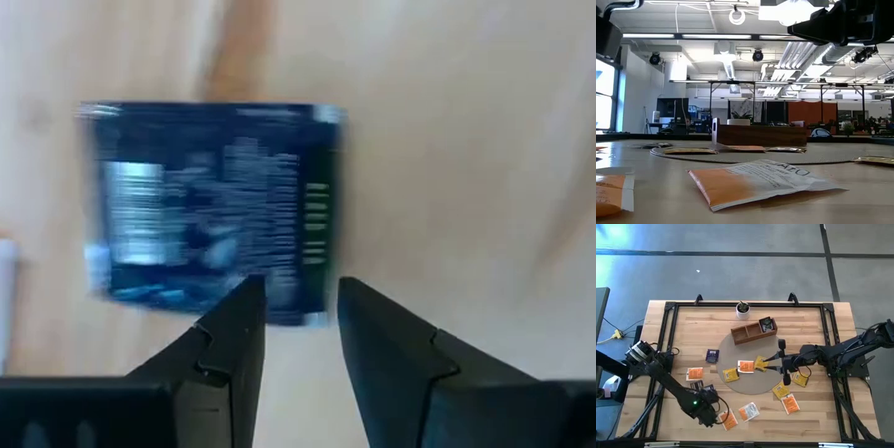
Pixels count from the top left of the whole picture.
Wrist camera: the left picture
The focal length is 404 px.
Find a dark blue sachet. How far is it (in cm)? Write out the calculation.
Pixel: (211, 204)
Edges: (97, 209), (336, 215)
Size in the image = √((336 − 97)² + (215 − 209)²) = 239 px
Physical size ≈ 7.7 cm
Distance from the camera = focal length × physical size ÷ size in the image = 404 × 7.7 ÷ 239 = 13.0 cm
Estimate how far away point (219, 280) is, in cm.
13.0
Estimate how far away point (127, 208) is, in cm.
12.8
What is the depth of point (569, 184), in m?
0.11
